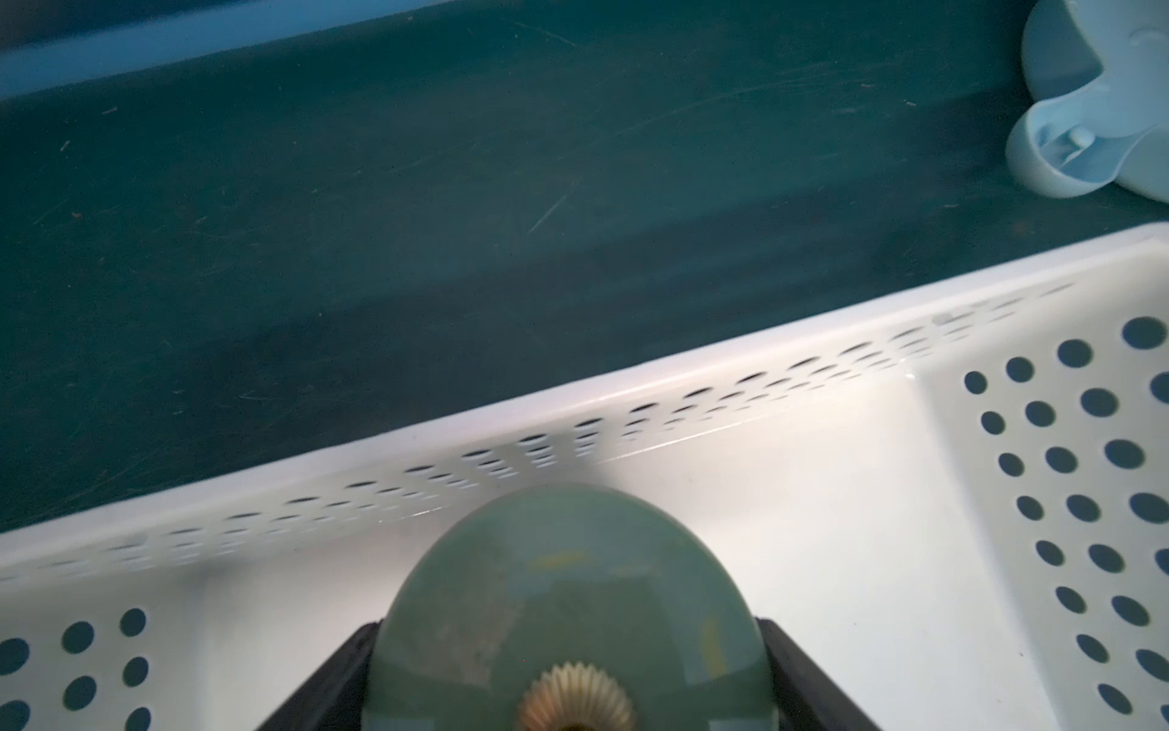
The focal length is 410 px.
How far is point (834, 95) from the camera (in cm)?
20.1
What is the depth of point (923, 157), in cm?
19.2
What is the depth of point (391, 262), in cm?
18.8
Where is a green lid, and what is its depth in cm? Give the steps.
Location: (568, 589)
Edge pixels: (391, 607), (747, 607)
Size in pixels = 747 - 391 = 356 px
Physical size ≈ 6.5 cm
Depth = focal length · physical size / size in pixels = 410 · 6.5 / 356 = 7.5 cm
